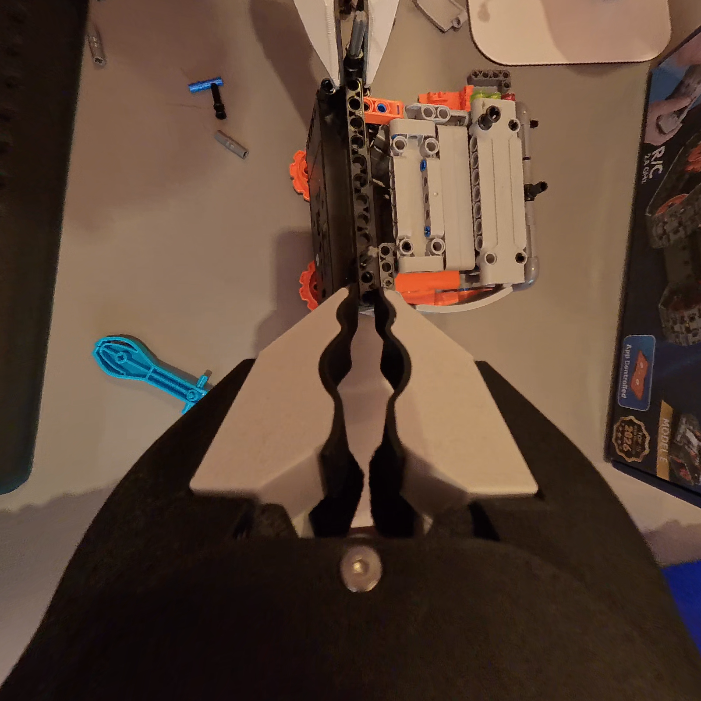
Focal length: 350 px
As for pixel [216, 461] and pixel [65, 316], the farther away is pixel [65, 316].
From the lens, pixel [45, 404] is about twenty-five centimetres away.
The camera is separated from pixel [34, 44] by twenty-two centimetres.
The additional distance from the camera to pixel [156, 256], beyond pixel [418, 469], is eighteen centimetres.
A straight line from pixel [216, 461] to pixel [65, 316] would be twenty-five centimetres long.
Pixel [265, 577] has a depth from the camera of five centimetres.
